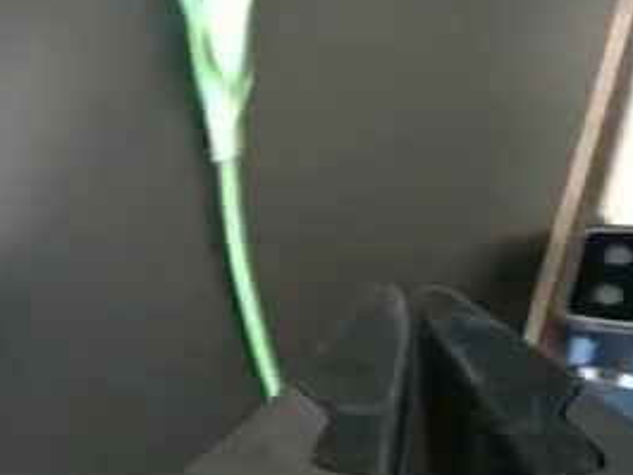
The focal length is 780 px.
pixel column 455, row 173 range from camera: 0.311 m.
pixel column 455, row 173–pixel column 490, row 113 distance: 0.034 m.
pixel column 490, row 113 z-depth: 0.324 m.
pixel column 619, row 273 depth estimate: 0.319 m.
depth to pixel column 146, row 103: 0.238 m.
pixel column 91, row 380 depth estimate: 0.229 m.
